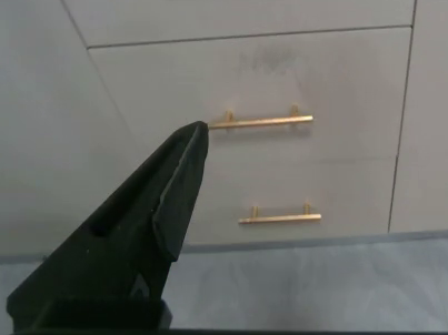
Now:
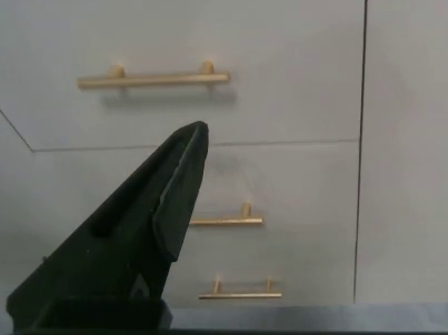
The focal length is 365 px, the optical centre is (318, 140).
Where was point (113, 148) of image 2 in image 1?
[177, 32]
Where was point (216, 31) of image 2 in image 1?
out of view
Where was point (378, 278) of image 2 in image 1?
[414, 201]
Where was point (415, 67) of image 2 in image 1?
out of view
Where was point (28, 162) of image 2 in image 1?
[90, 52]
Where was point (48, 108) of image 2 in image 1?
out of view
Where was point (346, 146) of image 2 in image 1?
[402, 29]
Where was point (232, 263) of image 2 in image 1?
[274, 182]
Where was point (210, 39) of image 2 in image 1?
out of view
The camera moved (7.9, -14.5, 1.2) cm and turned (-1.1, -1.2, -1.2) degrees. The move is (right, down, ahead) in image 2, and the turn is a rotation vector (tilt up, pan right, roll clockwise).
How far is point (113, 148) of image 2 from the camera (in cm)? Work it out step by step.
Match in image 1: (177, 32)
Lens distortion: small
Corrected for the turn = (177, 32) rotated by (1.1, 1.2, 1.2) degrees = (187, 22)
Shift in y = 22 - 148 = -126 px
Pixels from centre = 22 - 140 = -118 px
Depth = (focal length * move down - pixels from centre * move ahead) / shift = (365 * (-14.5) - (-118) * 1.2) / (-126) = (-5292.5 - (-141.6)) / (-126) = -5150.9 / (-126) = 40.9 cm
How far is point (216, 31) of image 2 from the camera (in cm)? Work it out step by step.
Match in image 1: out of view, so can't triangulate
Estimated depth ≈ 30.9 cm
